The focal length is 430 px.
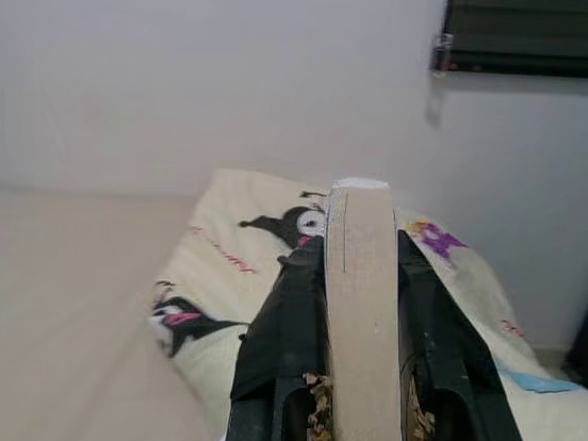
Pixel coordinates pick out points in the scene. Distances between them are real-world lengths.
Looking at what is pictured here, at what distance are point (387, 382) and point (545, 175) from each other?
97.5 centimetres

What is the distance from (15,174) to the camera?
37.34 inches

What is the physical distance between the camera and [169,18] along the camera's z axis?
801 millimetres

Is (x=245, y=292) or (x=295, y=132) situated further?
(x=295, y=132)

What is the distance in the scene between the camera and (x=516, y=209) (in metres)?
0.929

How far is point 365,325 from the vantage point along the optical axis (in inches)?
3.04

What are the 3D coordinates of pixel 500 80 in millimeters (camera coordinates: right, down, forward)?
(402, -273, 816)

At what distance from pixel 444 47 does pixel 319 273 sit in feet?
2.700

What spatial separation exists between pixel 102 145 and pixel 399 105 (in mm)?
621

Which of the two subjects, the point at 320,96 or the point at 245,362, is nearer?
the point at 245,362

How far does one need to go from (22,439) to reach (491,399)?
567 millimetres

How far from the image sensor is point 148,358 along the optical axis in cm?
58.6

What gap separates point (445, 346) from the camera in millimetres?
67

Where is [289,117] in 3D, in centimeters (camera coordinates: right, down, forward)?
(-1.0, -20.9, 86.7)

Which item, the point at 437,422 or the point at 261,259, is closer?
the point at 437,422

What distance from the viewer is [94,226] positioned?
853 mm

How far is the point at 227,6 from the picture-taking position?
787 mm
